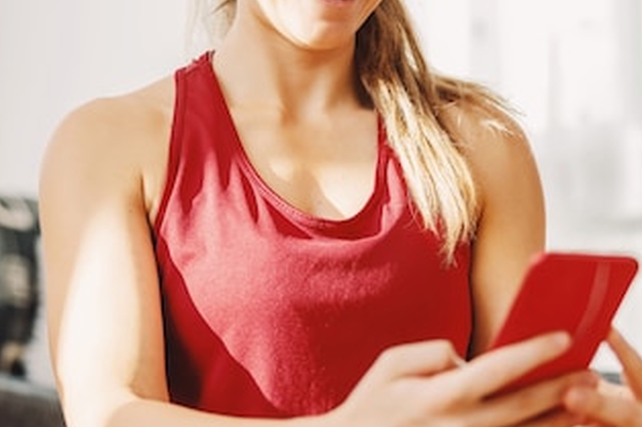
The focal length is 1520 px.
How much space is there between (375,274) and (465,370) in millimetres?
317

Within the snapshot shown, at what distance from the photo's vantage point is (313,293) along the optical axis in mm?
1073

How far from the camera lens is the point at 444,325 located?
3.67 feet

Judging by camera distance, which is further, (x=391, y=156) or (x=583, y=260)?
(x=391, y=156)

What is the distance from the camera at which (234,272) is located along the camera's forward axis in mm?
1086

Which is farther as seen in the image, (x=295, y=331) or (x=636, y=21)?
(x=636, y=21)

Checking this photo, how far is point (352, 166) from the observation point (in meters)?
1.20

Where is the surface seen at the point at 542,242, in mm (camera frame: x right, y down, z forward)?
(179, 23, 1231)

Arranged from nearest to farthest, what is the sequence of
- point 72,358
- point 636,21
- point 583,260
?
1. point 583,260
2. point 72,358
3. point 636,21

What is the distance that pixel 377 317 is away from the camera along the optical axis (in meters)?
1.08

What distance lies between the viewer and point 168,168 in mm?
1160

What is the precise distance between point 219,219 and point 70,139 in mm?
138

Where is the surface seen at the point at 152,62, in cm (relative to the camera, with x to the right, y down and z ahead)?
(-42, -38, 378)

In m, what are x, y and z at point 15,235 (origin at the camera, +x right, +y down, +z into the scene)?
(-0.62, 0.05, 3.08)

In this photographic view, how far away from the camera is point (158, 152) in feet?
3.83

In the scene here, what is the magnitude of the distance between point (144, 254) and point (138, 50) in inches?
108

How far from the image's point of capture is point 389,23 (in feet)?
4.26

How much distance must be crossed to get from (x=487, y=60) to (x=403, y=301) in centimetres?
211

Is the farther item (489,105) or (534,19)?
(534,19)

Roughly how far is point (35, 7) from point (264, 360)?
308cm

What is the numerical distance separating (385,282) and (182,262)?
15cm

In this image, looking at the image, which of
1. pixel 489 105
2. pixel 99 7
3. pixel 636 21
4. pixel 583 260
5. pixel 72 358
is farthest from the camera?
pixel 99 7

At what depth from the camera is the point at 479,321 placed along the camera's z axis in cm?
120
